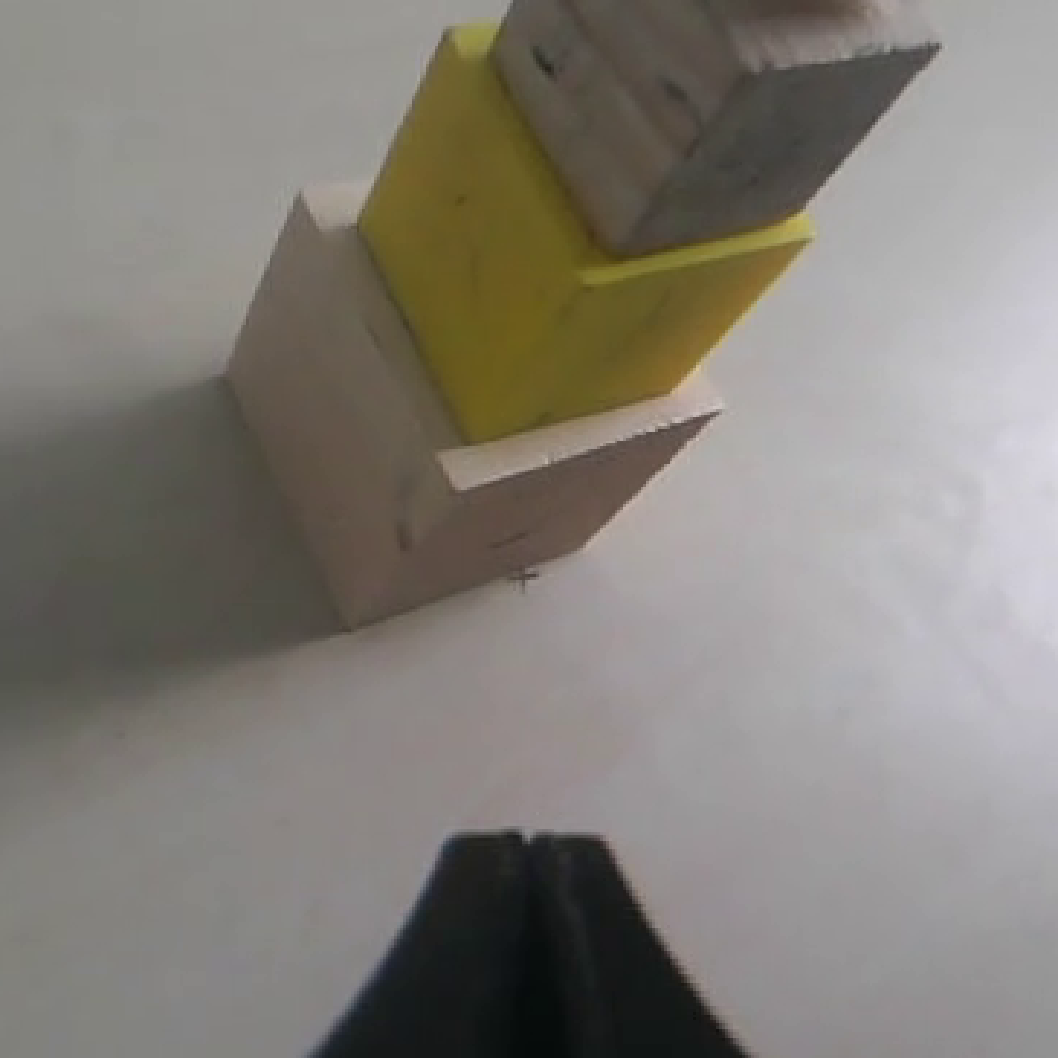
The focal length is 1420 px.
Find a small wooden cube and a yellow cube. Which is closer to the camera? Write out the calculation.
Small wooden cube: at (418, 517), depth ≈ 31.8 cm
Yellow cube: at (540, 328), depth ≈ 27.6 cm
Compare the depths: 27.6 < 31.8
Answer: yellow cube
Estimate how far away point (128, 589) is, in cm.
34.9
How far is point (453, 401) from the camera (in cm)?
30.7
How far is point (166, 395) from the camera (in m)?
0.375
